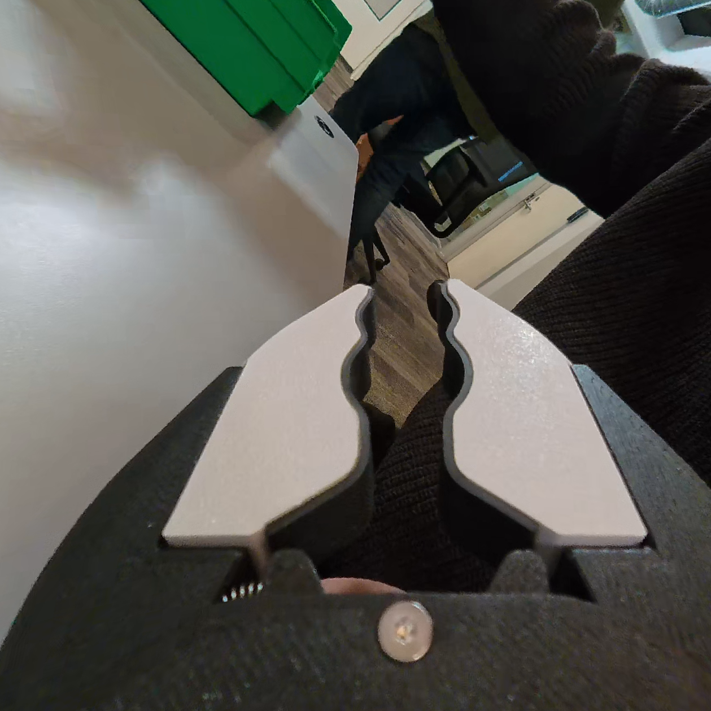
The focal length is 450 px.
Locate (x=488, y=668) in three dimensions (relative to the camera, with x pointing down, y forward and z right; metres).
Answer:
(0.032, 0.048, 0.014)

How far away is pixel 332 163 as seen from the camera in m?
0.511

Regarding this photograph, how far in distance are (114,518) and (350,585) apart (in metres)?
0.130

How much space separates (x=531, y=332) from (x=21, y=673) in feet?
0.311

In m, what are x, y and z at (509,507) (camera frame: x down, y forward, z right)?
(0.022, 0.066, 0.023)

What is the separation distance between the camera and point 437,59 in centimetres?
114.3

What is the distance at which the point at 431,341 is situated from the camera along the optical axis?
2654 mm

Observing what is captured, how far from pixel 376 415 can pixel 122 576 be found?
335 mm

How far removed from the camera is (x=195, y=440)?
0.274ft

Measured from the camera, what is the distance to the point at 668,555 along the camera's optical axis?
5.7 centimetres

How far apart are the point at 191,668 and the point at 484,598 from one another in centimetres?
3.2

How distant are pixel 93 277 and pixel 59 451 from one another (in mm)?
70

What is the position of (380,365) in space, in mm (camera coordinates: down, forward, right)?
(27, 1989, 136)

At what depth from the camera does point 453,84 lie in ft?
3.788

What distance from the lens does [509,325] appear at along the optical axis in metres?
0.101

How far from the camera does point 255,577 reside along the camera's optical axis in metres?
0.069

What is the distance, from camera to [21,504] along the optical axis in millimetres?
129
